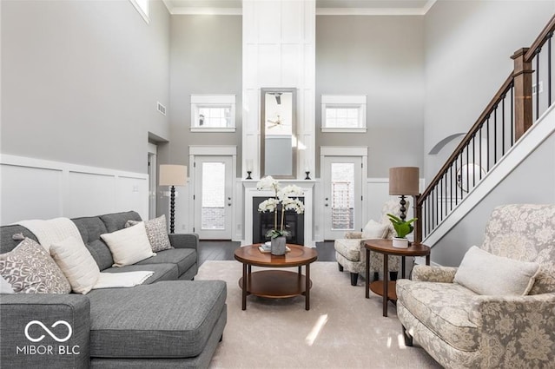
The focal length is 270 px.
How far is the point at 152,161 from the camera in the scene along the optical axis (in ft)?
19.2

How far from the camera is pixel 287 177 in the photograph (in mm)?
5339

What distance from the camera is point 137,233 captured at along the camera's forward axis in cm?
283

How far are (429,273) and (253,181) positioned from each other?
3633mm

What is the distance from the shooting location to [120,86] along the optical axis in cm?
394

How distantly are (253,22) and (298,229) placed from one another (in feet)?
13.8

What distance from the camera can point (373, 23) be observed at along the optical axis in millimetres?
5901

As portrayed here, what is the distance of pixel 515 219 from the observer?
6.60 feet

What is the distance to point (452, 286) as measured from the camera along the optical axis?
6.64 feet

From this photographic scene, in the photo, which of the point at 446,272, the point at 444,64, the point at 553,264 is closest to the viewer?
the point at 553,264

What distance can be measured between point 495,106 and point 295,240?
3.68 metres

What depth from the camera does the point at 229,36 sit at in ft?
19.4

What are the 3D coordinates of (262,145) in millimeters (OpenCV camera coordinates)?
(-291, -773, 5370)

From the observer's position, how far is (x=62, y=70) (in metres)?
2.79

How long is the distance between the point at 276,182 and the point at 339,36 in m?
4.50

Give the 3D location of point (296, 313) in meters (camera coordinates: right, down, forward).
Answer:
(0.18, 1.21, 2.54)

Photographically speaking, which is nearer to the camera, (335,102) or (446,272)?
(446,272)

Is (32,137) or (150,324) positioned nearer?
(150,324)

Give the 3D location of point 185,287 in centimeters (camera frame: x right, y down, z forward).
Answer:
(-64, 71, 188)

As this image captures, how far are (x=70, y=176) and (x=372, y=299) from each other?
348cm

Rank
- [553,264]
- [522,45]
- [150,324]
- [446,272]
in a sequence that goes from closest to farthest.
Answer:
[150,324], [553,264], [446,272], [522,45]

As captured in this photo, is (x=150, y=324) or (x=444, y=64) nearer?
(x=150, y=324)

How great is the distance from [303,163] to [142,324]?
433cm
